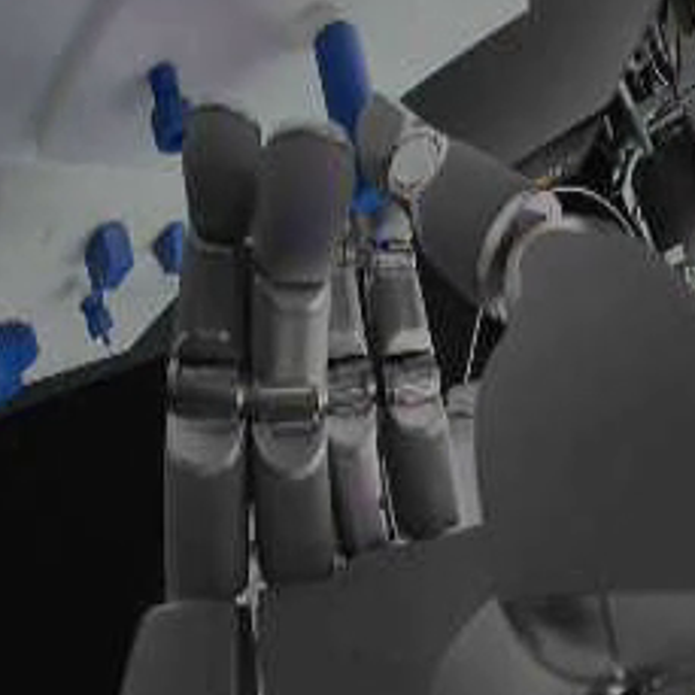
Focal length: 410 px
Check if the spot at pixel (584, 50) is closer to camera than the spot at pixel (678, 223). Answer yes or no. Answer: Yes.
how far away is the spot at pixel (250, 34) from the camera in this shot Answer: It's 11.5 cm away.
How far into the scene is the spot at pixel (550, 107), counting from the camera? Answer: It's about 36.4 cm away.
Straight-line distance, the spot at pixel (250, 34) to the spot at pixel (132, 298)? Answer: About 19.3 cm apart.
Could you estimate how far the spot at pixel (599, 31) is from the camera? Answer: Depth: 22.7 cm.
What distance separates the spot at pixel (132, 298) from the camera? Answer: The depth is 26.3 cm.
What's the camera depth reading for the spot at pixel (132, 40)? Answer: The depth is 9.3 cm.
